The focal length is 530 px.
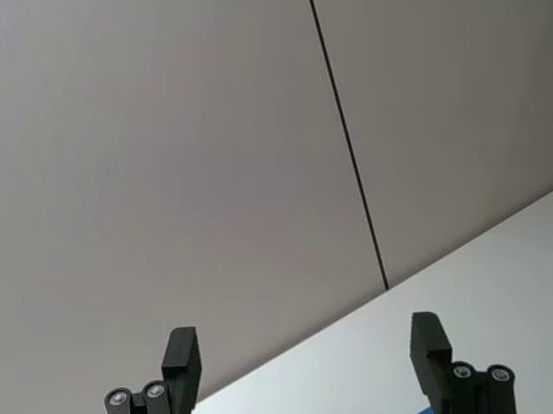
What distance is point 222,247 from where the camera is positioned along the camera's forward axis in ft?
1.666

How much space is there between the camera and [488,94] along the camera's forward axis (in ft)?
2.054

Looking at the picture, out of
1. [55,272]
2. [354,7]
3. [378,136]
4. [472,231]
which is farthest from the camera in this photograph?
[472,231]

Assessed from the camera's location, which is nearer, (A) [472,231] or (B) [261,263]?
(B) [261,263]

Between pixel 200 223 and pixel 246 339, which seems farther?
pixel 246 339

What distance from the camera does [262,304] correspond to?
0.542m

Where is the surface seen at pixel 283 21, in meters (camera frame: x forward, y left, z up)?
(0.488, -0.007, 0.177)

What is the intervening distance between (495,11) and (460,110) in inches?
5.00

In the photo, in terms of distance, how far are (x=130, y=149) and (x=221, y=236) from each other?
12.0 centimetres

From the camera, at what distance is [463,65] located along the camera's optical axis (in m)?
0.598

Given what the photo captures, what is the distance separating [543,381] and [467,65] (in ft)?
1.145

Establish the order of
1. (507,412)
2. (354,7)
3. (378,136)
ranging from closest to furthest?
(507,412) < (354,7) < (378,136)

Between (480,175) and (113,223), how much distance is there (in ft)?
1.452

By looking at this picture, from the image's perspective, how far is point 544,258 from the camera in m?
0.586

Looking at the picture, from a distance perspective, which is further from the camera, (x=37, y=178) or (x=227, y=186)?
(x=227, y=186)

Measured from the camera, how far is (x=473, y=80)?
61.0cm

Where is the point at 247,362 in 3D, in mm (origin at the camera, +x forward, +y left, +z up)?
(549, 29, -158)

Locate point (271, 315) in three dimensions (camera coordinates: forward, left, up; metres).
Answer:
(0.550, 0.005, -0.110)

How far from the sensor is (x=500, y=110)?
0.641 meters

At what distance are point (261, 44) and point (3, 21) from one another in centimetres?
21.7

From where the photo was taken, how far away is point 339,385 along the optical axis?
1.644 ft

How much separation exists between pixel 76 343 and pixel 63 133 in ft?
0.596

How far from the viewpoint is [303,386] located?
51.2 cm
